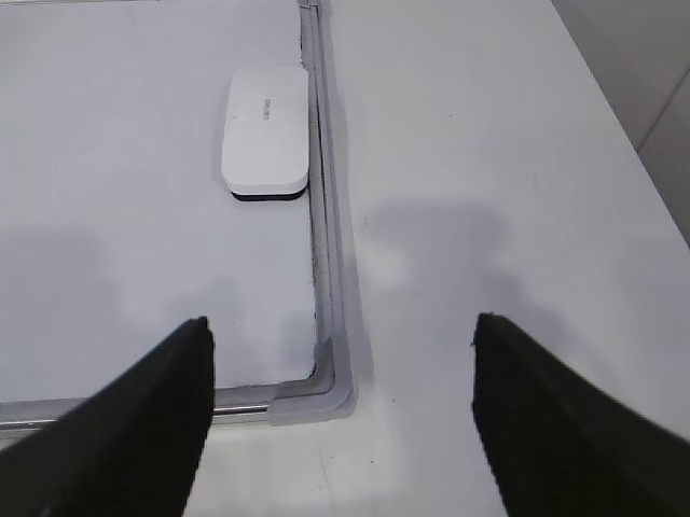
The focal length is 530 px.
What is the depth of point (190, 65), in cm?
48.3
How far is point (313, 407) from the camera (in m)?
0.28
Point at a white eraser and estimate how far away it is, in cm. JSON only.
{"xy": [266, 121], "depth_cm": 39.1}
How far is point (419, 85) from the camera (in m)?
0.48
